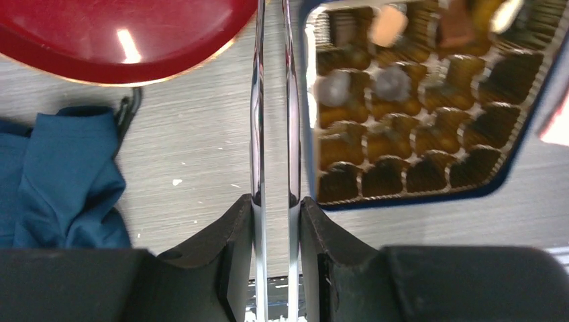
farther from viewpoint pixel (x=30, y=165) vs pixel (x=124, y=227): pixel (x=124, y=227)
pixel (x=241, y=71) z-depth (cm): 25.9
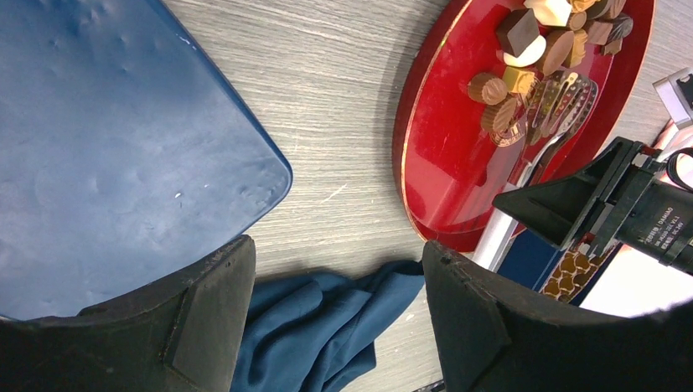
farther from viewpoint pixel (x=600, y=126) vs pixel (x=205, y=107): pixel (x=600, y=126)
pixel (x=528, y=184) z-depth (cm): 34.7
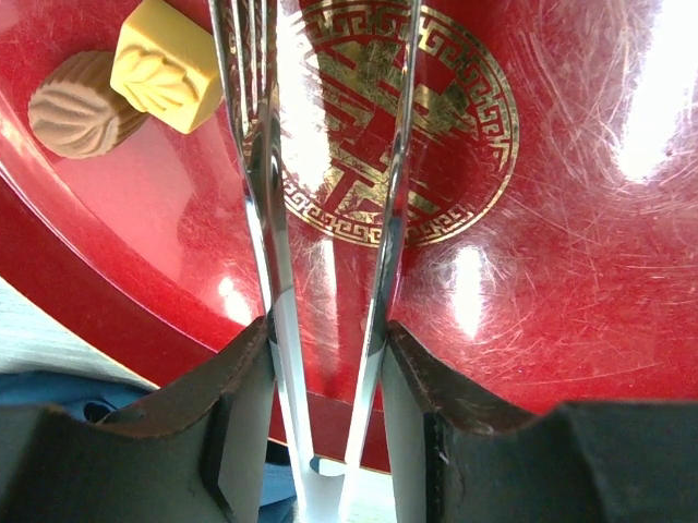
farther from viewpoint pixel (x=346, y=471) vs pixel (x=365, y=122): pixel (x=346, y=471)
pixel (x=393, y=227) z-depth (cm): 12.6
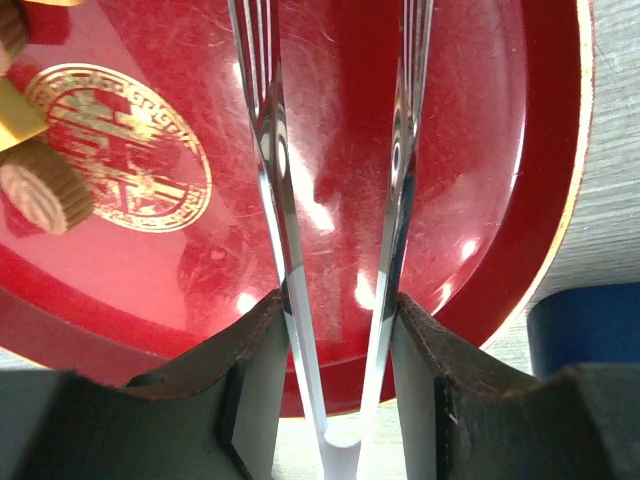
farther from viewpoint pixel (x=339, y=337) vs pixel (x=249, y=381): pixel (x=339, y=337)
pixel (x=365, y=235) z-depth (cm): 16.6
